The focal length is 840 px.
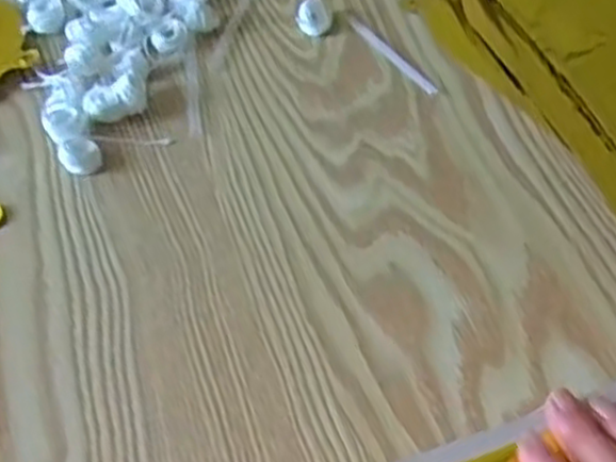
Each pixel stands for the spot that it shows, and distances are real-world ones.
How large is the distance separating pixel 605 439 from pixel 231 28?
317 millimetres

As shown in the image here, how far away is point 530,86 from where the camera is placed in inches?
18.16

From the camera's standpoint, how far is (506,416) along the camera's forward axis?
340 millimetres

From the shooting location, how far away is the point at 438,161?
430mm

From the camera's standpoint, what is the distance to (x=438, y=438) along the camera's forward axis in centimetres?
33.7

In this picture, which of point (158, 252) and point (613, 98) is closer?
point (158, 252)

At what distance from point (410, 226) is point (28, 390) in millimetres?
187

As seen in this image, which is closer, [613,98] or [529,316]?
[529,316]

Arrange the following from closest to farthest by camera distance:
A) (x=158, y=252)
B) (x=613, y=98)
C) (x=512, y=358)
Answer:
(x=512, y=358)
(x=158, y=252)
(x=613, y=98)

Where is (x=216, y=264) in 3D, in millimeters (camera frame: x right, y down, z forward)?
(-43, 16, 397)

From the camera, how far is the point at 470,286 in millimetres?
381

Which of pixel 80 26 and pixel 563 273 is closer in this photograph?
pixel 563 273

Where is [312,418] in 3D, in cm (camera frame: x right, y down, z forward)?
(0.2, 7.8, 34.6)

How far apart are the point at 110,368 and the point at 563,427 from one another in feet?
0.627

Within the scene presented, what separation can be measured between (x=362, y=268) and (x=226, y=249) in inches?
2.60

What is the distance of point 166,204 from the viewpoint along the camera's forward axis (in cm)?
42.2

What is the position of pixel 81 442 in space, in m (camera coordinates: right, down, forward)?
(-0.092, 0.086, 0.346)

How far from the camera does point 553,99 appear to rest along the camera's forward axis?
1.489 ft

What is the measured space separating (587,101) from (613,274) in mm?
114

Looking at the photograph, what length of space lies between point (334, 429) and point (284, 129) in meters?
0.174

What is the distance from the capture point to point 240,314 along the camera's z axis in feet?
1.246

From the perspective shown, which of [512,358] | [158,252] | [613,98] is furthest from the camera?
[613,98]

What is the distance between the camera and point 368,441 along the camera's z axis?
0.338 meters
